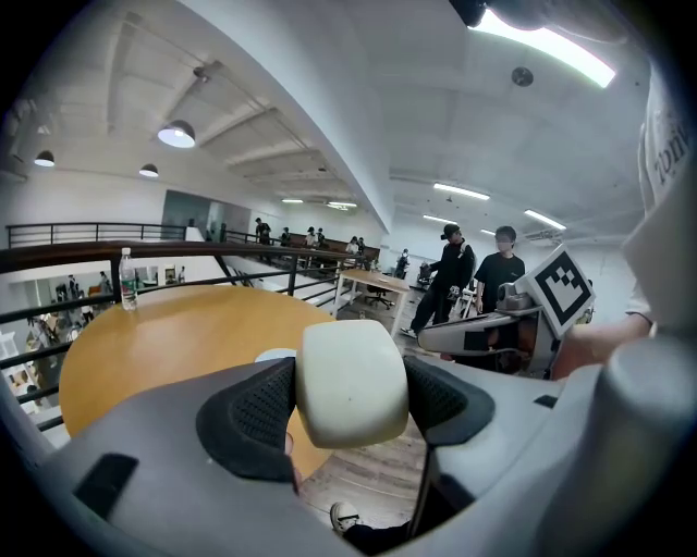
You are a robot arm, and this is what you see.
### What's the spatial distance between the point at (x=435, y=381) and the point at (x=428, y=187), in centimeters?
Just about 572.8 centimeters.

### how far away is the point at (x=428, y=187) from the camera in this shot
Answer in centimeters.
Depth: 441.5 centimeters.

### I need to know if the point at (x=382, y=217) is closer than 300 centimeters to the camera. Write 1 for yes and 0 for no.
0

